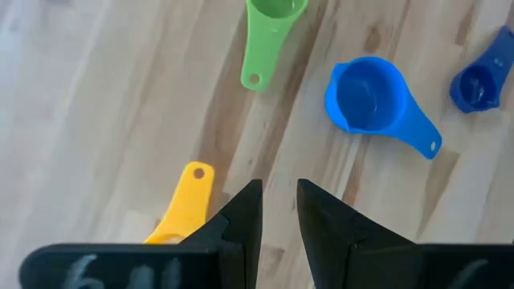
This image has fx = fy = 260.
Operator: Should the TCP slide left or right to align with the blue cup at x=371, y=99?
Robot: right
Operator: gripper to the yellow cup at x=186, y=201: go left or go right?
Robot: left
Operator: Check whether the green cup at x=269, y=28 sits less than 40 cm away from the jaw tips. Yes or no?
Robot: Yes
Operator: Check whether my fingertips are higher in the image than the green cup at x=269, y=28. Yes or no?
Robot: No
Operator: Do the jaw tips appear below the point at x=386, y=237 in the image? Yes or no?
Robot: No
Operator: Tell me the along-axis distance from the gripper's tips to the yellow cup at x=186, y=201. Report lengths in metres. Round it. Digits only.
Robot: 0.12
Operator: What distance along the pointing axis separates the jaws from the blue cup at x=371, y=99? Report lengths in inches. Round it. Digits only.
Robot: 8
